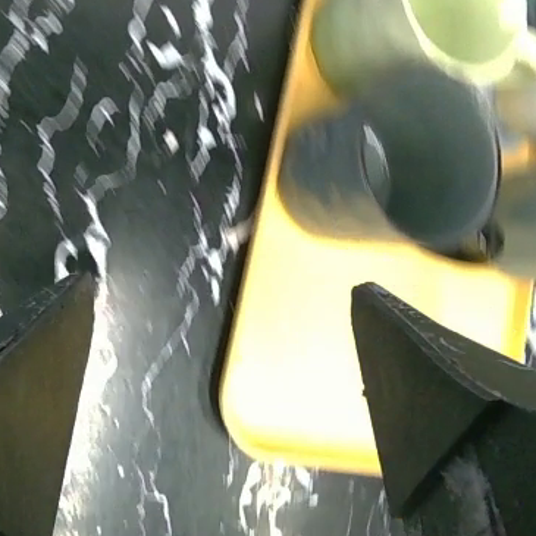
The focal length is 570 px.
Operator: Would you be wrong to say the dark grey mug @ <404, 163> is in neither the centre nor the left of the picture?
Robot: no
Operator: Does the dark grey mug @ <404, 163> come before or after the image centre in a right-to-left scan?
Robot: before
